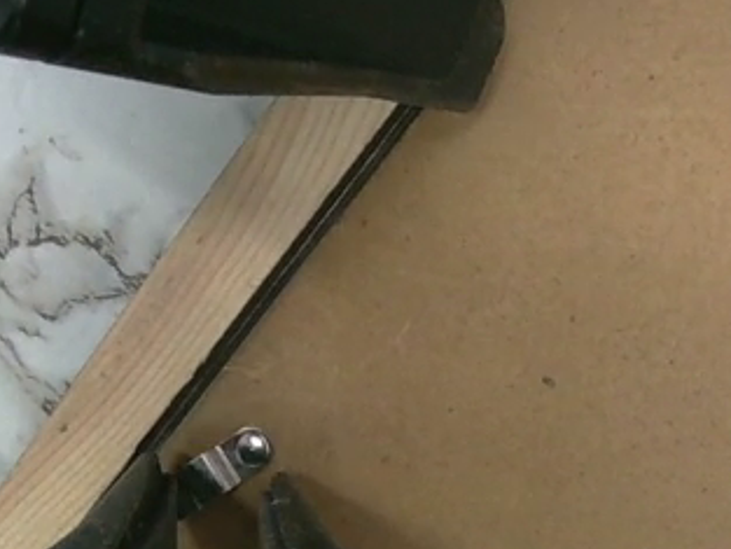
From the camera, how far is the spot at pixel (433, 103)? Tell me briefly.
Roughly 5.2 in from the viewpoint.
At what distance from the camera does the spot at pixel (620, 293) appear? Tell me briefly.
Maybe 5.6 in.
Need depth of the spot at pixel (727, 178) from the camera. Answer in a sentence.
It's about 5.5 in away.
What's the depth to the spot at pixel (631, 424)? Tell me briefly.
Estimated at 5.6 in.
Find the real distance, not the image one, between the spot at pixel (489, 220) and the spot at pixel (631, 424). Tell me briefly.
Roughly 1.5 in.
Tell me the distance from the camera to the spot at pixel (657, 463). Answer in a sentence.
Its depth is about 5.6 in.
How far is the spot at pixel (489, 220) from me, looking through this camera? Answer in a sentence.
The camera is 5.7 in from the spot at pixel (489, 220).
